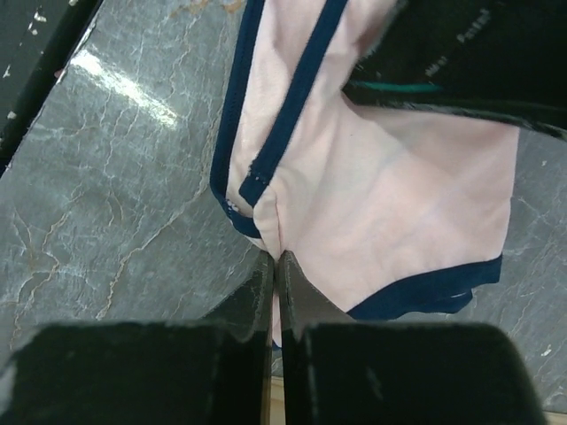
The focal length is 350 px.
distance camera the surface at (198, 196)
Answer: 6.7 in
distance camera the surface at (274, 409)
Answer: 3.9 in
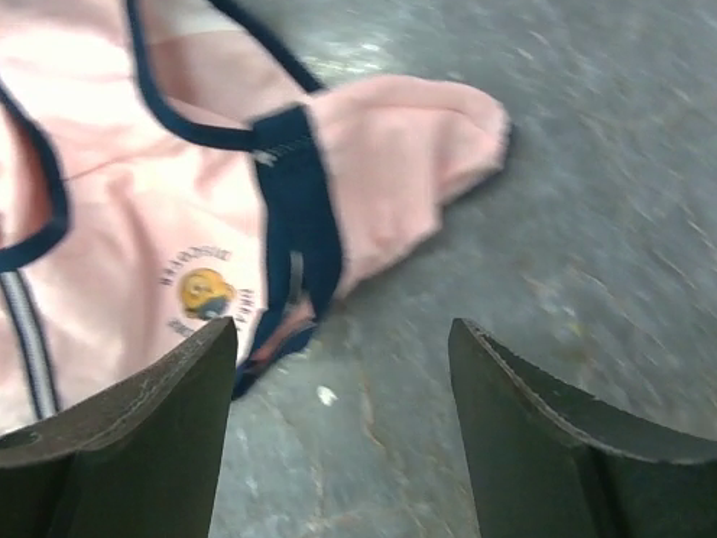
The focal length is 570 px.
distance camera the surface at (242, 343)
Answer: 9.1 in
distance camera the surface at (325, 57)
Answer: 8.6 in
